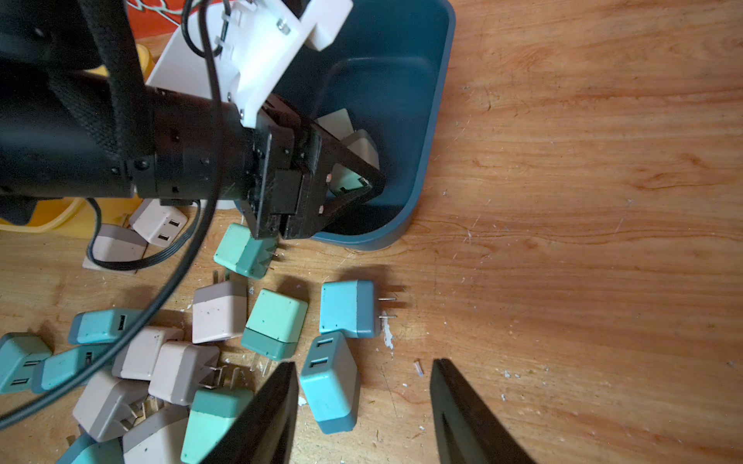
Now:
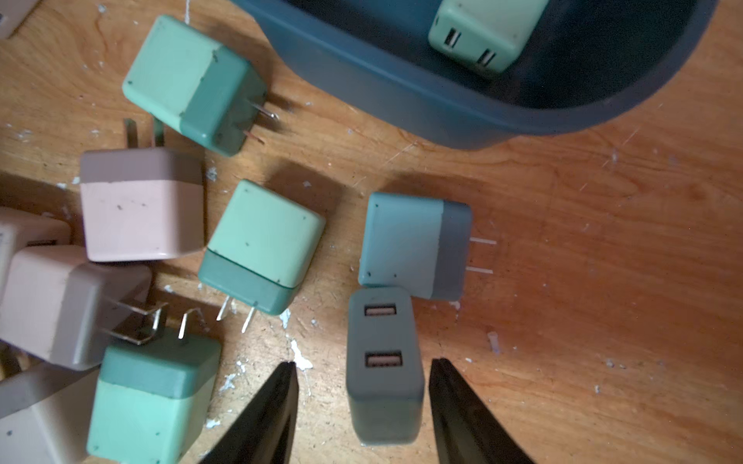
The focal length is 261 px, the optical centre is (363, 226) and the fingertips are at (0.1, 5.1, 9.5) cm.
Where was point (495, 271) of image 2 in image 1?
[410, 318]
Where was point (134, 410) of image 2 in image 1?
[206, 428]
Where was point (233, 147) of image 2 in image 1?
[260, 274]
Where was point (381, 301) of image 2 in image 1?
[326, 339]
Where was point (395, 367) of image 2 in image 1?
[323, 364]
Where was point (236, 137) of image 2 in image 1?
[261, 269]
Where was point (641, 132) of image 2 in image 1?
[482, 217]
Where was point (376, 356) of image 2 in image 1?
[312, 361]
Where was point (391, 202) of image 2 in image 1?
[331, 286]
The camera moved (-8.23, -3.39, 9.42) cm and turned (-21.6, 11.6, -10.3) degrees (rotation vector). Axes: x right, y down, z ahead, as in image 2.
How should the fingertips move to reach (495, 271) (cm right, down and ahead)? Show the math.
In image 1: (410, 318)
Lens distortion: small
Corrected for the turn = (410, 318) rotated by (21.6, -11.6, 10.3) degrees = (348, 218)
Disparity in x = 348 - 495 = -147 px
Pixels from centre = 348 - 363 = -15 px
Depth = (focal length × move right - pixels from centre × move ahead) / disparity = (261 × (-8.23) - (-15) × 9.42) / (-147) = (-2148.03 - (-141.3)) / (-147) = -2006.73 / (-147) = 13.7 cm
Right of the camera ≈ 7.0 cm
Down from the camera ≈ 2.2 cm
From the fingertips = (right, down, depth) - fingertips = (7.0, 2.2, 13.7) - (0.1, 5.1, 9.5) = (6.9, -2.9, 4.2) cm
Between the fingers? no
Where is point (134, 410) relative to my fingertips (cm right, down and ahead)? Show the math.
In image 1: (206, 428)
Lens distortion: small
Corrected for the turn = (206, 428) rotated by (21.6, -11.6, 10.3) degrees = (136, 287)
Disparity in y = 287 - 410 = -123 px
Pixels from centre = 287 - 226 = 61 px
Depth = (focal length × move down - pixels from centre × move ahead) / disparity = (261 × (-3.39) - 61 × 9.42) / (-123) = (-884.79 - 574.62) / (-123) = -1459.41 / (-123) = 11.9 cm
Right of the camera ≈ -10.5 cm
Down from the camera ≈ 7.9 cm
From the fingertips = (right, down, depth) - fingertips = (-10.5, 7.9, 11.9) - (0.1, 5.1, 9.5) = (-10.6, 2.8, 2.4) cm
Between the fingers? no
